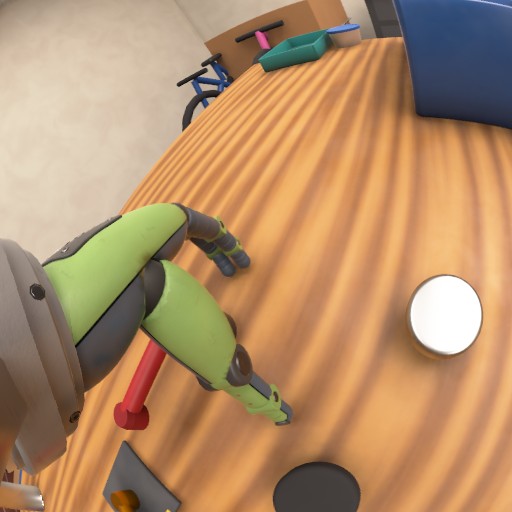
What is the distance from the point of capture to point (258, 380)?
4.46 inches

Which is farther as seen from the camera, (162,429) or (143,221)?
(162,429)

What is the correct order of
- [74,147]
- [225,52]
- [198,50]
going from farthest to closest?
[198,50] > [74,147] > [225,52]

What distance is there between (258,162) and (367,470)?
35.2 centimetres

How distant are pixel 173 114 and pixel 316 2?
2464 millimetres

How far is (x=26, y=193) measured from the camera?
1.567 meters

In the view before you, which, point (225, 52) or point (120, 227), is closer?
point (120, 227)

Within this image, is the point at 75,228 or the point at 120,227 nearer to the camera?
the point at 120,227

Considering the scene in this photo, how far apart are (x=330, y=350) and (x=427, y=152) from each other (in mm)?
226

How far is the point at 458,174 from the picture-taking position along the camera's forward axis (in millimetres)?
168

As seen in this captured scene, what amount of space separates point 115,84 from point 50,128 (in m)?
0.947

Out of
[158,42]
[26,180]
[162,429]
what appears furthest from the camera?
[158,42]

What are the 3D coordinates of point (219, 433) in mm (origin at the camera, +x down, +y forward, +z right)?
(143, 157, -30)

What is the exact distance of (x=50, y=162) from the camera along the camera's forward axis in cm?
170.8

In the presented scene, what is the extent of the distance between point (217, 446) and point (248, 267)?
0.166m

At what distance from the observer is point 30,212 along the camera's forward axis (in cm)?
164.4

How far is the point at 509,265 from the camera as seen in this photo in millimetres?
112

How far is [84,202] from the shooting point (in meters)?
2.134

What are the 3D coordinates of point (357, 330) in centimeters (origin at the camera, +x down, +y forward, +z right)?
(5.3, 15.6, 7.2)

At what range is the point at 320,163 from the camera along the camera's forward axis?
0.852 feet

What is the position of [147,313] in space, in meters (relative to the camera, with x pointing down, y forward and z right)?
(0.020, 0.075, -0.037)

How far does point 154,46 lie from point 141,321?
3.800 metres

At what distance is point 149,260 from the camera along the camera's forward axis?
8.0 centimetres
